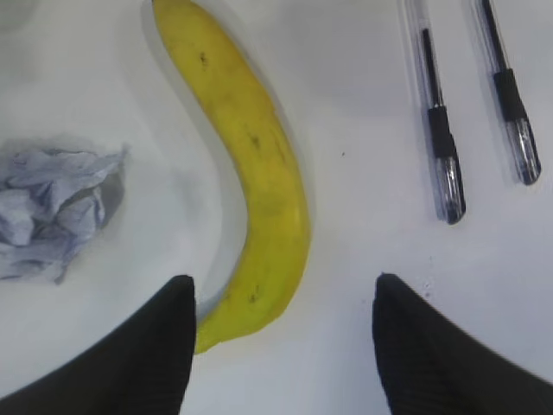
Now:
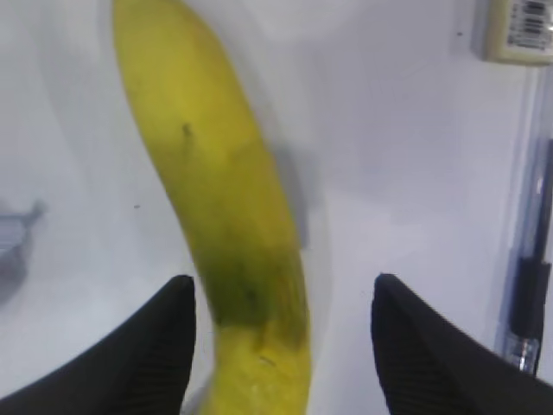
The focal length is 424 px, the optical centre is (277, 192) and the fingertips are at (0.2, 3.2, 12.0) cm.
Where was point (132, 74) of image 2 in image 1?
[168, 39]
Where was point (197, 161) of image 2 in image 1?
[211, 73]
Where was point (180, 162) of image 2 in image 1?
[202, 76]
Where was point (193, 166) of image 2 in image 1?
[209, 76]
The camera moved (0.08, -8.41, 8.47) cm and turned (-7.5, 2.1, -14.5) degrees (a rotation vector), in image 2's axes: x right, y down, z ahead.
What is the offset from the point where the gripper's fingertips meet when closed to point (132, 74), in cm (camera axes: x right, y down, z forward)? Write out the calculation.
Match in image 1: (168, 39)
Lens distortion: small
Without the rotation = (168, 39) rotated by (7.5, -2.1, 14.5) degrees = (196, -55)
Parallax in y = -55 - 74 = -129 px
Pixels from centre = -55 - 192 = -247 px
Depth = (focal length · move down - pixels from centre · move ahead) / parallax = (424 · (-8.41) - (-247) · 8.47) / (-129) = (-3565.84 - (-2092.09)) / (-129) = -1473.75 / (-129) = 11.4 cm
Right of the camera = (x - centre x) · depth / focal length = (132 - 277) · 11.4 / 424 = -3.9 cm
Down from the camera = (y - centre y) · depth / focal length = (74 - 192) · 11.4 / 424 = -3.2 cm
Offset = (right, down, depth) - fingertips = (-3.9, -3.2, 11.4) - (0.2, 3.2, 12.0) = (-4.1, -6.4, -0.6) cm
Between the fingers? no
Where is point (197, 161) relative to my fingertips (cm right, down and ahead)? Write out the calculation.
Match in image 1: (211, 73)
Lens distortion: small
Without the rotation = (211, 73) rotated by (7.5, -2.1, 14.5) degrees = (232, -6)
Parallax in y = -6 - 161 = -167 px
Pixels from centre = -6 - 192 = -198 px
Depth = (focal length · move down - pixels from centre · move ahead) / parallax = (424 · (-8.41) - (-198) · 8.47) / (-167) = (-3565.84 - (-1677.06)) / (-167) = -1888.78 / (-167) = 11.3 cm
Right of the camera = (x - centre x) · depth / focal length = (197 - 277) · 11.3 / 424 = -2.1 cm
Down from the camera = (y - centre y) · depth / focal length = (161 - 192) · 11.3 / 424 = -0.8 cm
Offset = (right, down, depth) - fingertips = (-2.1, -0.8, 11.3) - (0.2, 3.2, 12.0) = (-2.3, -4.0, -0.7) cm
Between the fingers? no
